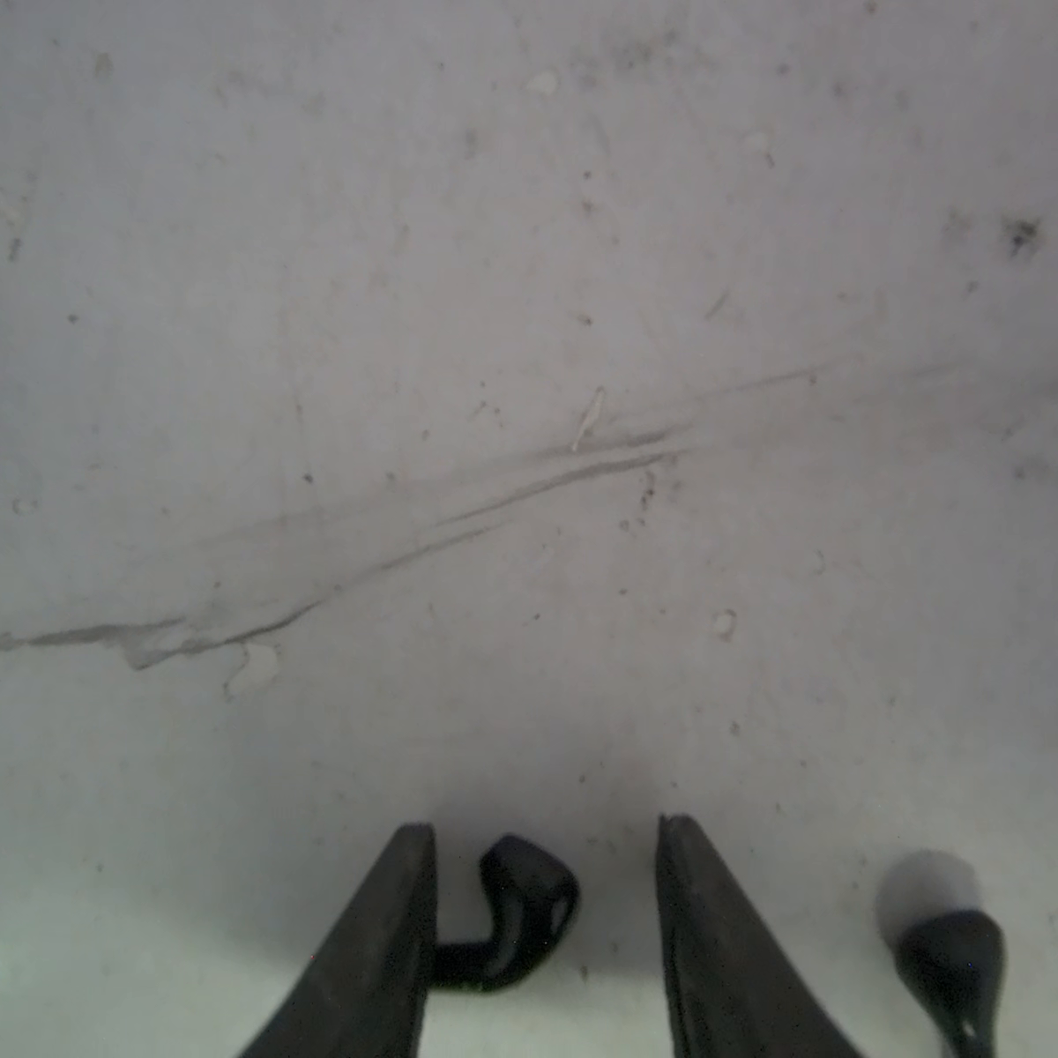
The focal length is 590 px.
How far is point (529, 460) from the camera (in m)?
0.094
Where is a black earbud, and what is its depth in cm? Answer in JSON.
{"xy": [525, 904], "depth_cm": 9.7}
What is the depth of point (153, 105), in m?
0.092
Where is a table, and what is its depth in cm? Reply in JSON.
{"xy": [527, 366], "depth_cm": 9.3}
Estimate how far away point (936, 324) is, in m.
0.092
